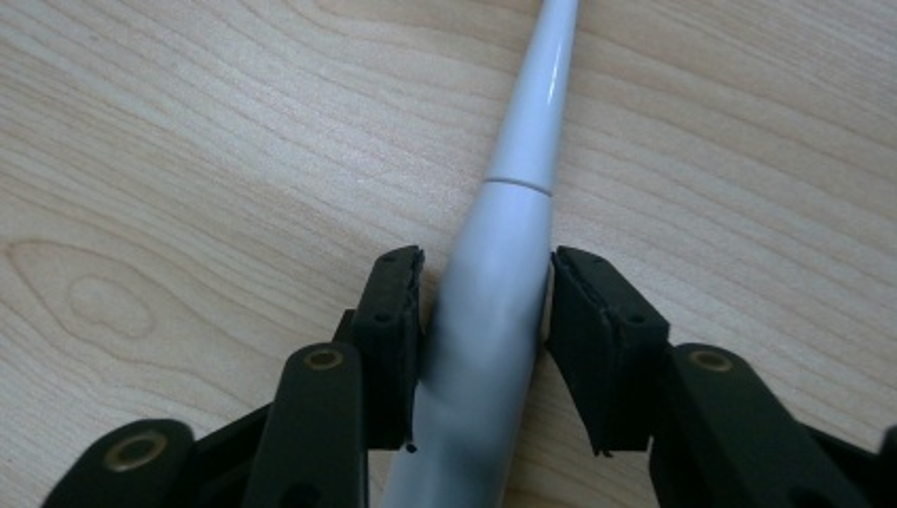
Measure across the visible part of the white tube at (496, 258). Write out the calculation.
Actual span ≈ 1.8 cm
Opposite edges: (455, 247), (547, 272)
Span in the image = √((547 - 455)² + (272 - 247)²) = 95 px
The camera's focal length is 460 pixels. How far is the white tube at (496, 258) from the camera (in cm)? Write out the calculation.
Depth = focal length × actual span / span in the image = 460 × 1.8 / 95 = 8.7 cm
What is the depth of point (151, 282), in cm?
11.7
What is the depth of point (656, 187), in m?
0.114
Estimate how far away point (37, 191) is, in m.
0.120
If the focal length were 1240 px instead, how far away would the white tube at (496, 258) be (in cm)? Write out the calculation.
Depth = focal length × actual span / span in the image = 1240 × 1.8 / 95 = 23.5 cm
